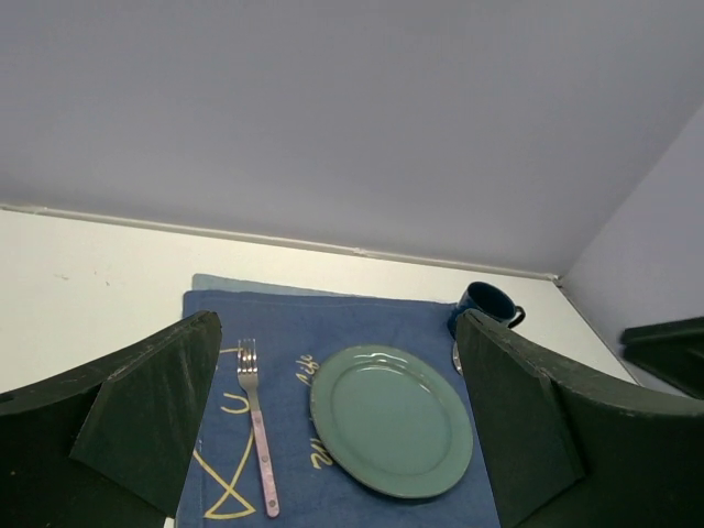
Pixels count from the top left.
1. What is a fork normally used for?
Picking up and eating food
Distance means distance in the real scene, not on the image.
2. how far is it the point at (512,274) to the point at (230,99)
about 0.697 m
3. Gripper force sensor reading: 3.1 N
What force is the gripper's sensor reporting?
The gripper's force sensor is reporting 3.1 N.
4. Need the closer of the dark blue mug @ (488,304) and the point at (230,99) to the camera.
the point at (230,99)
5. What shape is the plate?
Round
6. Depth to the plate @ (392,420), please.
about 0.547 m
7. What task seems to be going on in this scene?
A place setting is being arranged on a table.
